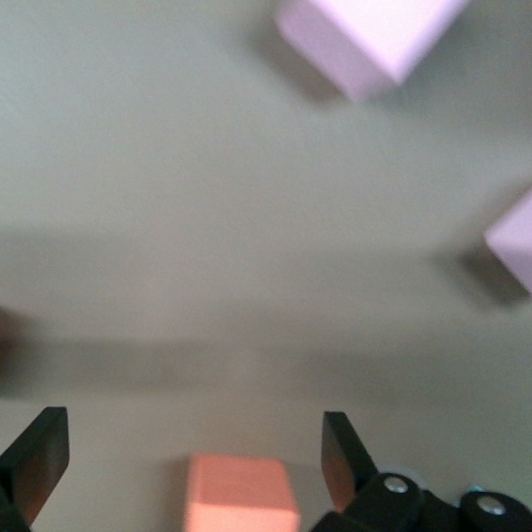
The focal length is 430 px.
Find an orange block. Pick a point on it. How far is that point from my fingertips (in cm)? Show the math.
Where the fingertips would meet: pixel (196, 432), depth ≈ 16.4 cm
Orange block: pixel (240, 496), depth ≈ 26.1 cm
Ahead = object depth - fingertip depth = 26.1 - 16.4 = 9.7 cm
Right of the fingertips ≈ 2.1 cm
Down from the fingertips ≈ 7.6 cm
Total distance = √(ahead² + right² + down²) = √(9.7² + 2.1² + 7.6²) = 12.5 cm
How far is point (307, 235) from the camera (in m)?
0.273
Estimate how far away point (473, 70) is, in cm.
25.4
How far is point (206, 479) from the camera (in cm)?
27.7
